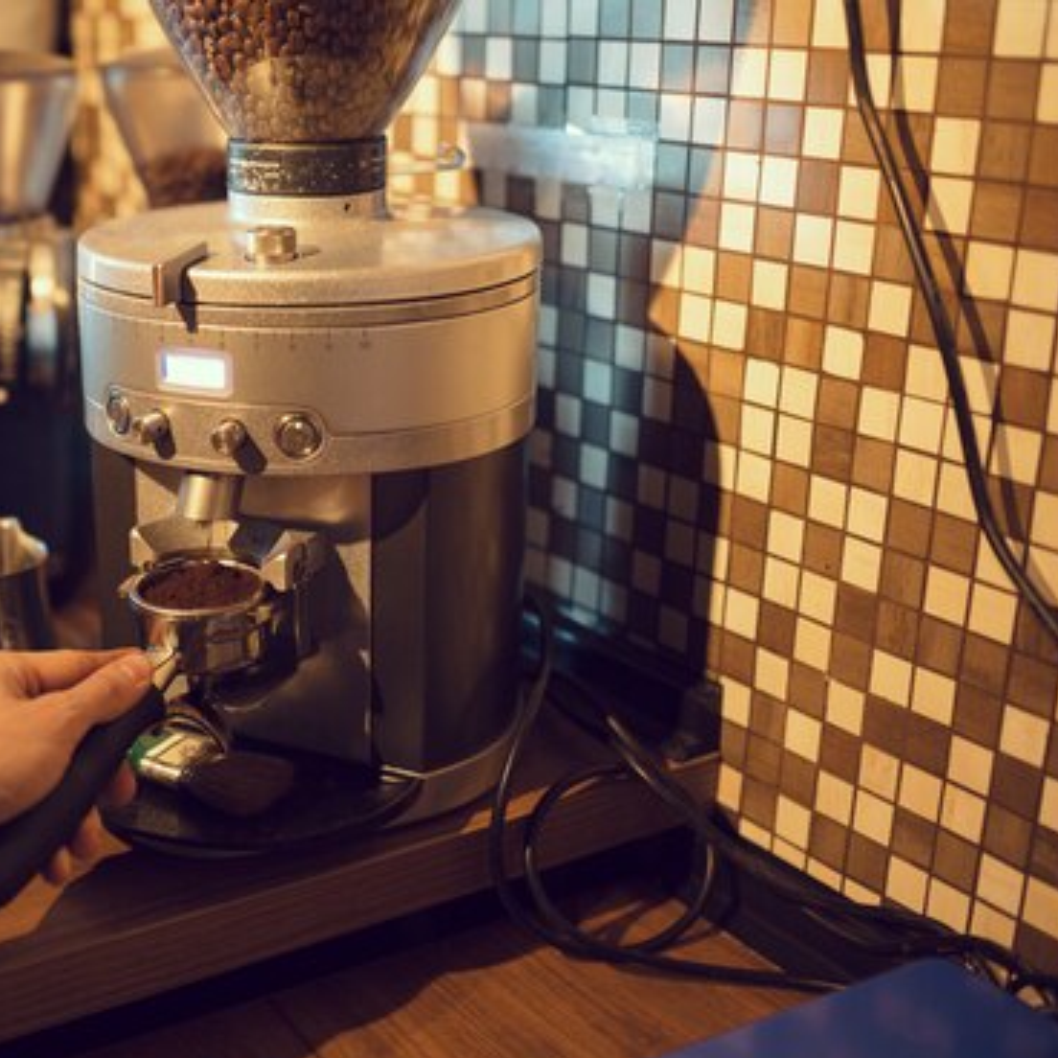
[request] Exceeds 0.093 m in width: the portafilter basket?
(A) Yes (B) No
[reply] B
